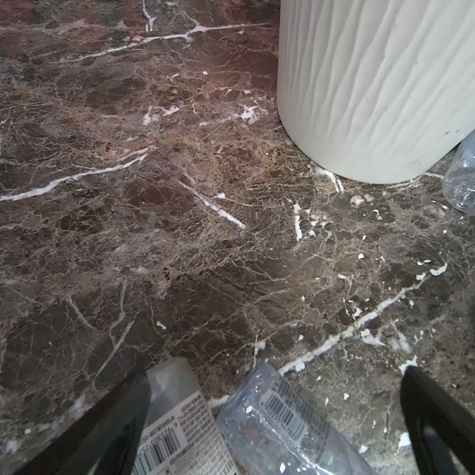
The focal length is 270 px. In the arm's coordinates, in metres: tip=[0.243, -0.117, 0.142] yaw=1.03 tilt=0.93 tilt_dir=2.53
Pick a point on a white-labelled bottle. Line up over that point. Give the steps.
White-labelled bottle: at (176, 424)
Where the gripper would land: (256, 378)
Error right in the picture: about -0.045 m
Error up in the picture: about -0.021 m
Picture right, in the arm's axes = (cos(yaw), sin(yaw)) = (cos(1.03), sin(1.03)) = (0.515, 0.857)
Picture up, in the arm's axes = (-sin(yaw), cos(yaw)) = (-0.857, 0.515)
Move = error right * picture right + error up * picture up = -0.045 * (0.515, 0.857) + (-0.021) * (-0.857, 0.515) = (-0.005, -0.049) m
Goal = tip + move = (0.243, -0.117) + (-0.005, -0.049) = (0.238, -0.166) m
Length of the move = sqrt((-0.005)^2 + (-0.049)^2) = 0.049 m
Already lined up (within 0.02 m)? 0.049 >= 0.02, so no
